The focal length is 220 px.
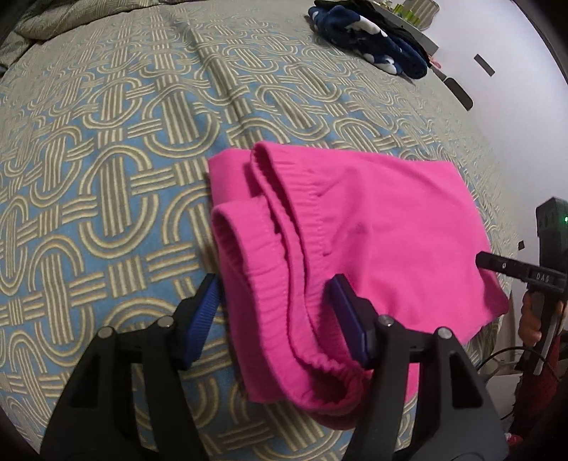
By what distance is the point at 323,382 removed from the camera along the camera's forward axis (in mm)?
86

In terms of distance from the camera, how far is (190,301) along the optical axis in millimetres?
88

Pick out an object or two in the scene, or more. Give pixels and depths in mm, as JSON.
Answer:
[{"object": "pink pants", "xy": [355, 227], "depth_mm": 128}, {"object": "patterned bedspread", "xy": [106, 177], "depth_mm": 121}]

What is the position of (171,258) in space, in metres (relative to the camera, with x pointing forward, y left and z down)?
(0.117, 0.061, 0.020)

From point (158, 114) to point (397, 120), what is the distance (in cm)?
29.7

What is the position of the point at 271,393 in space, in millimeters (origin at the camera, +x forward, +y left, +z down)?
(88, 2, 87)

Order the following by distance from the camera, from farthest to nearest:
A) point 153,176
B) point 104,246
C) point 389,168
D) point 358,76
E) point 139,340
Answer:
point 358,76, point 389,168, point 153,176, point 104,246, point 139,340

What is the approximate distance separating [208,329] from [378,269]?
0.353 ft

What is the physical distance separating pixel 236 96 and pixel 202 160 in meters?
0.086

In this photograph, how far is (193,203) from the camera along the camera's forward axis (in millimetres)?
133

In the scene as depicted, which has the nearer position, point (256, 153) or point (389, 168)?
point (256, 153)

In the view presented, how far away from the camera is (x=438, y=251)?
0.502ft

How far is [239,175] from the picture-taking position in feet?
0.395

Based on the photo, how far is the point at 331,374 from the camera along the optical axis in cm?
8.7

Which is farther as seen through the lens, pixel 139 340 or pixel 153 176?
pixel 153 176

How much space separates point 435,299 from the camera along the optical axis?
134 mm

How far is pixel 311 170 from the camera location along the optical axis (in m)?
0.129

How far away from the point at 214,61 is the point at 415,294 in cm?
30.5
